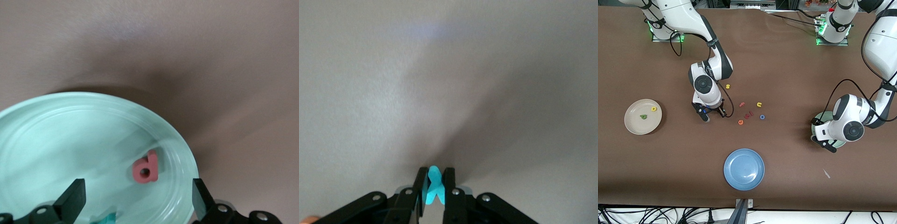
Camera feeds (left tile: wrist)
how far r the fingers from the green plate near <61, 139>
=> 7.9 cm
